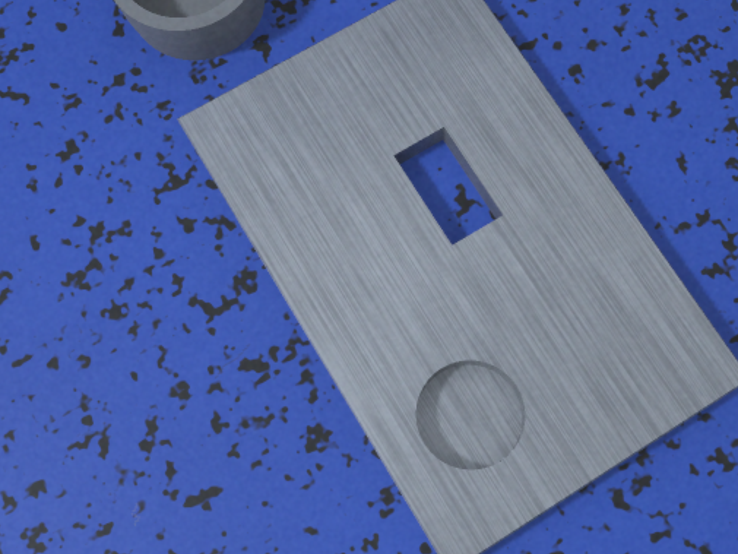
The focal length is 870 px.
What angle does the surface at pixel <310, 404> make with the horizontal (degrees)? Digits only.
0
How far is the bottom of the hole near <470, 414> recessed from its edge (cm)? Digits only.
0.8
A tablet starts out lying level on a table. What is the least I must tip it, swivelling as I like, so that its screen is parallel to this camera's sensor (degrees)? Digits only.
16
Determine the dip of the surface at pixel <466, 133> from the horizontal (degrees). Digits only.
0
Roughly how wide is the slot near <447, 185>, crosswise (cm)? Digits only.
1.8
